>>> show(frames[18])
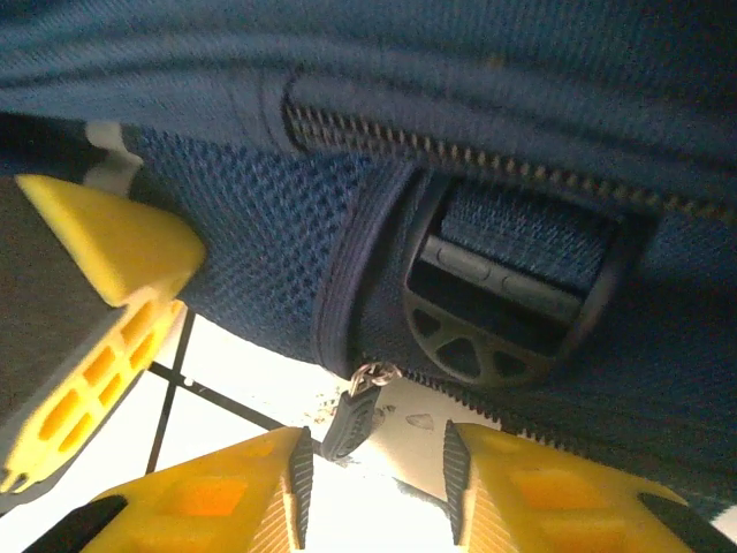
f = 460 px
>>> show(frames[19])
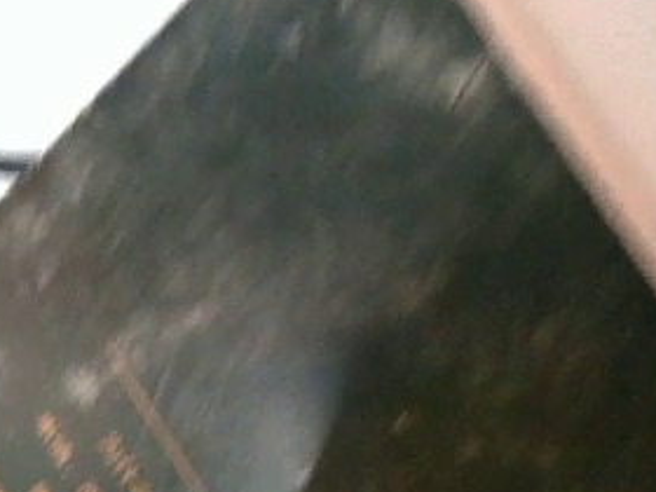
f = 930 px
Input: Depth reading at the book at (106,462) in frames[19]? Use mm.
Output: 108 millimeters.
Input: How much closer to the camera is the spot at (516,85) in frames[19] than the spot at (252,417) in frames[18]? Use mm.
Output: 48 millimeters.
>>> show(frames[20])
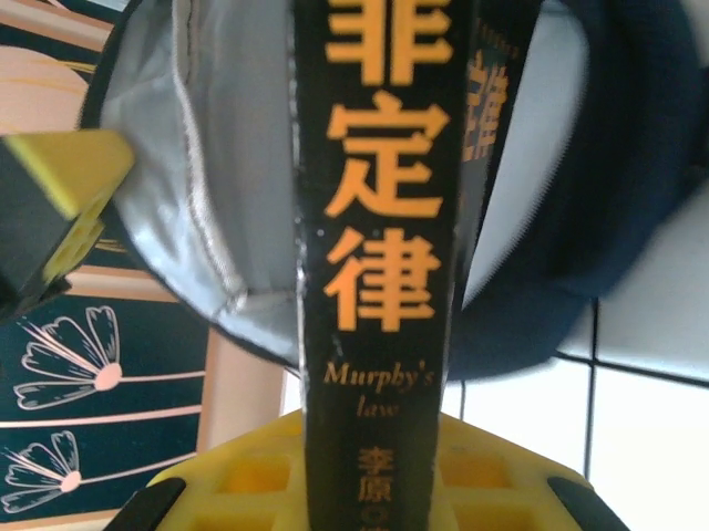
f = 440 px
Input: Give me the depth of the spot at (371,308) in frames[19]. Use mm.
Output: 94 millimeters.
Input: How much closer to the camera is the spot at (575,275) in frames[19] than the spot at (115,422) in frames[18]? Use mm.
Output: 68 millimeters.
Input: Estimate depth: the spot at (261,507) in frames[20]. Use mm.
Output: 57 millimeters.
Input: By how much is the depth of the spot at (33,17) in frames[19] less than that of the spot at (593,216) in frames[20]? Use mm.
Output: 110 millimeters.
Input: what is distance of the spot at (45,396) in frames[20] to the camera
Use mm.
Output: 590 millimeters.
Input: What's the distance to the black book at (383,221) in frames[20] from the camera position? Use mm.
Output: 40 millimeters.
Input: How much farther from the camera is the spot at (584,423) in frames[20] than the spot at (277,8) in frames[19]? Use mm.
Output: 138 millimeters.
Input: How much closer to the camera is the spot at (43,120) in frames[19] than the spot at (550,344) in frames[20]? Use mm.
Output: 126 millimeters.
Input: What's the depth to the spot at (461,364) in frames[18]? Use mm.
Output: 80 millimeters.
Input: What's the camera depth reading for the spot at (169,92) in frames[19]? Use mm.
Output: 101 millimeters.
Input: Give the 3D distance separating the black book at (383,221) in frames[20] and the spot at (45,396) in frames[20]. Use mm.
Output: 716 millimeters.
